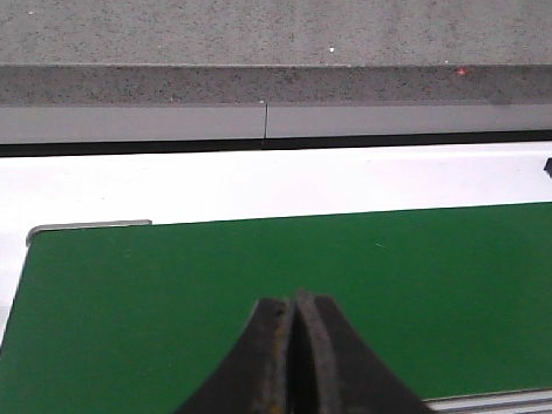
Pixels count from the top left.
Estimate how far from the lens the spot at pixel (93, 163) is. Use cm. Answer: about 55.9 centimeters
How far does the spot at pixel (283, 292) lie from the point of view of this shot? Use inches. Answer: about 14.1 inches
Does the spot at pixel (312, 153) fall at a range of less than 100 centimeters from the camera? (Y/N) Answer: Y
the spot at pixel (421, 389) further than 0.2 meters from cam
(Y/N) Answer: Y
